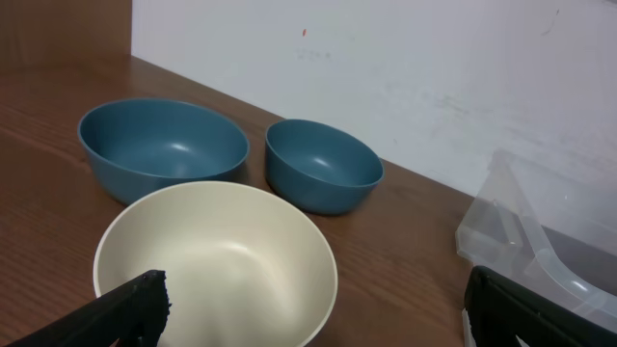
the dark blue bowl near x=324, y=169 left-right relation to gripper: right
